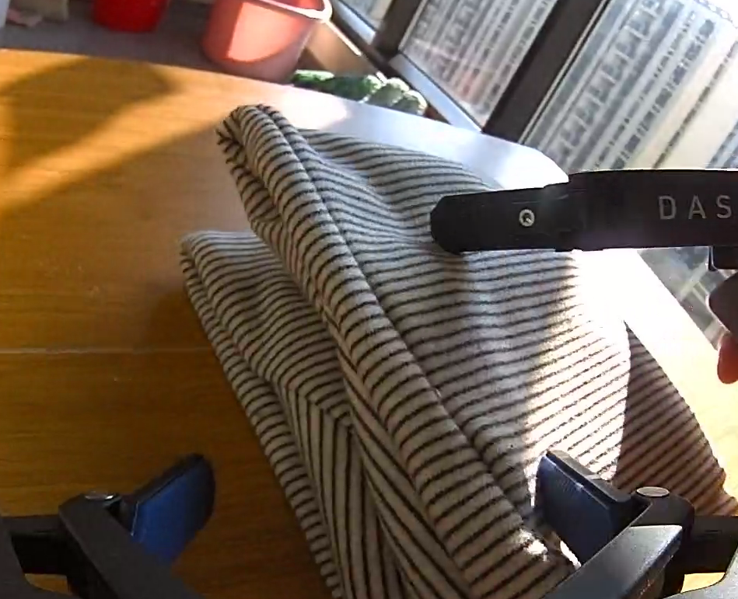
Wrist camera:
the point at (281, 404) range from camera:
0.166 m.
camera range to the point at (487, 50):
1.527 m.
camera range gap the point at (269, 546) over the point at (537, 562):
0.034 m.
